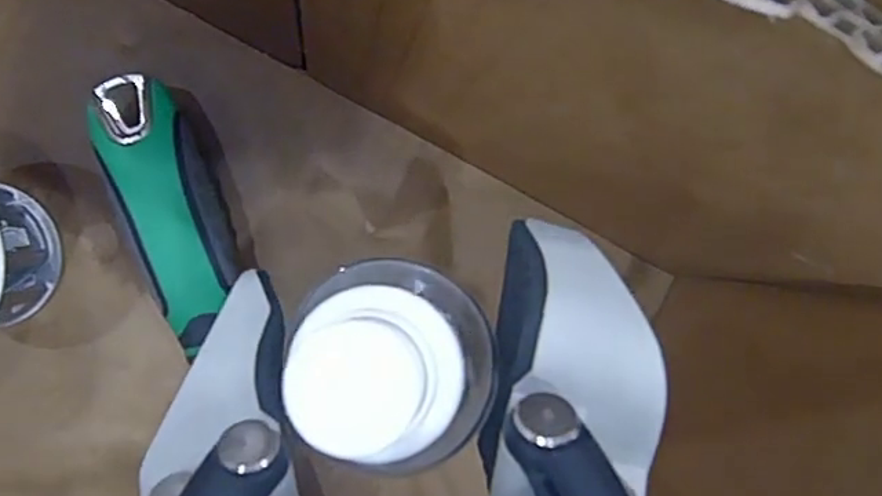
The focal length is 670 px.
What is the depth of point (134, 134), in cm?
19.3
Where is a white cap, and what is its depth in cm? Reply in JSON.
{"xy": [372, 369], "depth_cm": 9.4}
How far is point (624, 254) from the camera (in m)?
0.229
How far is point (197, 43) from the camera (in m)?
0.214
